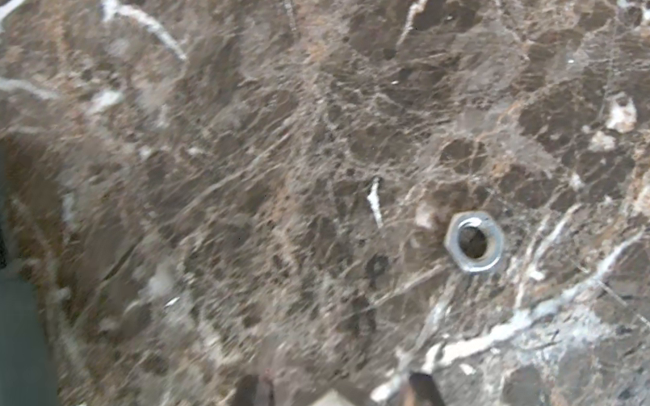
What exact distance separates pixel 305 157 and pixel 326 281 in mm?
48

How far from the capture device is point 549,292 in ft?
0.72

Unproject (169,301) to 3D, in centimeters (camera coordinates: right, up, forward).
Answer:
(-6.2, -3.5, 22.8)

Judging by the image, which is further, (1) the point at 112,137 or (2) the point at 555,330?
(1) the point at 112,137

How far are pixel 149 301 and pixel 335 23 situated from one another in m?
0.14

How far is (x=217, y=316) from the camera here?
0.23 meters

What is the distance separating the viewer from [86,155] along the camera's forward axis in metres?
0.24

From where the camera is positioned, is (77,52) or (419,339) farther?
(77,52)

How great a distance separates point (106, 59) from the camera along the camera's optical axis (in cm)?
24.6

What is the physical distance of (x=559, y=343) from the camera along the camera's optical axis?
21.6 centimetres

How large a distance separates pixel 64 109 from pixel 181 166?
0.06m

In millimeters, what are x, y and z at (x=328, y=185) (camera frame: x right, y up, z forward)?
(1, 8, 231)

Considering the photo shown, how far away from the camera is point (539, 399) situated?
0.21 m

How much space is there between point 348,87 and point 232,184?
63 mm

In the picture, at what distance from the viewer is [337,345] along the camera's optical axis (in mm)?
222

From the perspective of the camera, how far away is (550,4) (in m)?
0.23

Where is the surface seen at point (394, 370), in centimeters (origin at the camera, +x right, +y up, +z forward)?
(2.6, -5.7, 21.9)

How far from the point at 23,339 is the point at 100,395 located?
3.6cm

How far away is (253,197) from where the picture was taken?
23.2cm

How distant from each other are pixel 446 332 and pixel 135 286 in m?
0.12
